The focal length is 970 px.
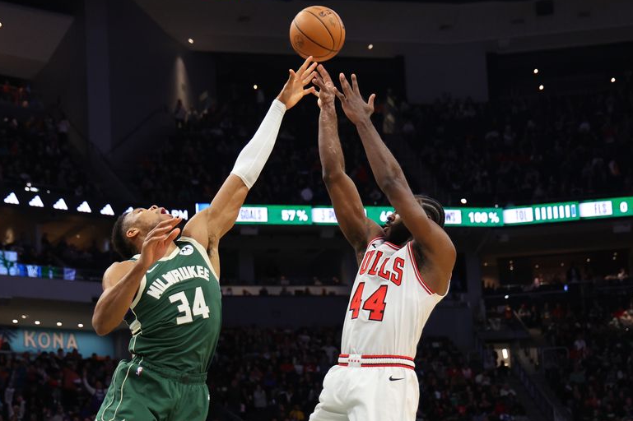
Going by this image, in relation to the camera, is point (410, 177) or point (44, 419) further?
point (410, 177)

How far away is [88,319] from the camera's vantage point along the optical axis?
92.0ft

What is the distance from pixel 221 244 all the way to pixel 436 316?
7609mm

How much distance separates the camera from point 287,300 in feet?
101

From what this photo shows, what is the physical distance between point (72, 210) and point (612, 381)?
15.3 m

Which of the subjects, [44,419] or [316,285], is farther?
[316,285]

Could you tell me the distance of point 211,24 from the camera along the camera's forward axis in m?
34.7

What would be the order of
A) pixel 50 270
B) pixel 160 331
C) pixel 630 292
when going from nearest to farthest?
pixel 160 331, pixel 50 270, pixel 630 292

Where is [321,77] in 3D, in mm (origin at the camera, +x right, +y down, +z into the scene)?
(35, -953, 6956)

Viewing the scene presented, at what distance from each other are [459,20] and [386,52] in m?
3.11

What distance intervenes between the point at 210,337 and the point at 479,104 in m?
31.8

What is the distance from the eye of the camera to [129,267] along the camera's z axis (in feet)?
18.1

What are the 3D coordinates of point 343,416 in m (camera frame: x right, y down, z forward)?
(0.16, 1.24, 5.83)

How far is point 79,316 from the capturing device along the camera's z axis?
27530 mm

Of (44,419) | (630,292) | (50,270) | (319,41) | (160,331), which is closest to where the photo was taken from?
(160,331)

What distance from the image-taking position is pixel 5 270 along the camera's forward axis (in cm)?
2326

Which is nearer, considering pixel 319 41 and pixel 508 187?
pixel 319 41

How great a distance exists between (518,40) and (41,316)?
21.1 m

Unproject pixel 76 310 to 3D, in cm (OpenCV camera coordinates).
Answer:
(-656, 273, 2653)

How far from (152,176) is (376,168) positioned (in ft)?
81.0

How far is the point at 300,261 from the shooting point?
35.9 m

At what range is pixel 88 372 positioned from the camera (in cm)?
2184

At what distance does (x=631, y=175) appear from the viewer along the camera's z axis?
31.6 meters
